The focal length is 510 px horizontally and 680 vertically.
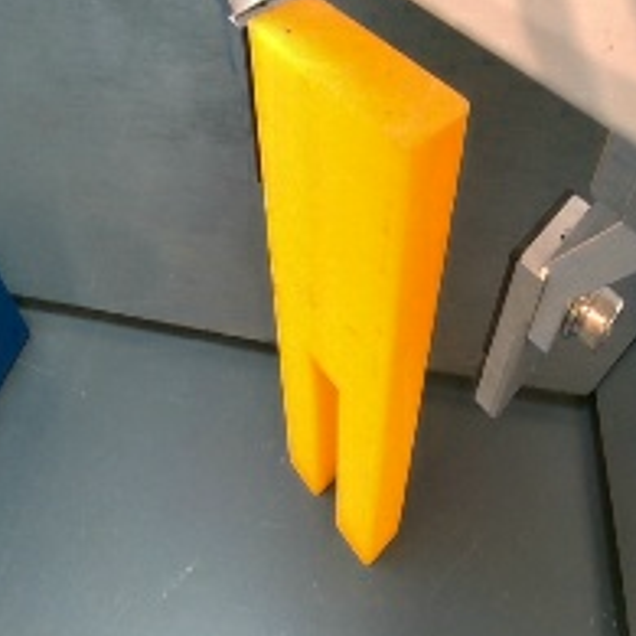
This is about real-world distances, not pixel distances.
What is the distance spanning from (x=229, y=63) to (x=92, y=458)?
152 millimetres

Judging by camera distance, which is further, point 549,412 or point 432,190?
point 549,412

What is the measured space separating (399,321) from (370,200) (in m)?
0.026

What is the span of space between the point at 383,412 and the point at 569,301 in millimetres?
60

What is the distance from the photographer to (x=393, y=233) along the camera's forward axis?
109 mm

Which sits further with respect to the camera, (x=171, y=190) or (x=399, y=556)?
(x=171, y=190)

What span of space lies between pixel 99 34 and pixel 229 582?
0.671 feet

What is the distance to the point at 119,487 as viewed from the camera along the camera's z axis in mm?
228

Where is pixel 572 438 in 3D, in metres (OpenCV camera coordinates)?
(0.121, 0.043, 0.235)

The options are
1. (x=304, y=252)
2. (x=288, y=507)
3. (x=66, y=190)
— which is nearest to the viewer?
(x=304, y=252)

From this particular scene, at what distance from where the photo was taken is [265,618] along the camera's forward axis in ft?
0.646

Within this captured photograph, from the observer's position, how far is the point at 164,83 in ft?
0.837

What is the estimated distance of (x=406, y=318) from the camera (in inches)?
4.93

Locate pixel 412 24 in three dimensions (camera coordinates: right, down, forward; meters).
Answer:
(0.043, -0.098, 0.231)

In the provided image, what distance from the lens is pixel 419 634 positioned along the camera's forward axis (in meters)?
0.192

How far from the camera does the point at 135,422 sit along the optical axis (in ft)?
0.806

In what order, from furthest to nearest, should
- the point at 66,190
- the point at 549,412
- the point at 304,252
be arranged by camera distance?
the point at 66,190 > the point at 549,412 > the point at 304,252

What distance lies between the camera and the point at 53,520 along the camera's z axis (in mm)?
221

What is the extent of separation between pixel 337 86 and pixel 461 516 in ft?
0.524

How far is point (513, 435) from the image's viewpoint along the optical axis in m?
0.237

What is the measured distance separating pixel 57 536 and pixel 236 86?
0.171 meters

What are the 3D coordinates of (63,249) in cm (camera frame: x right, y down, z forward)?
(-13.1, -2.6, 27.1)

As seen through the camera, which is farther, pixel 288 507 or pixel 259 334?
pixel 259 334
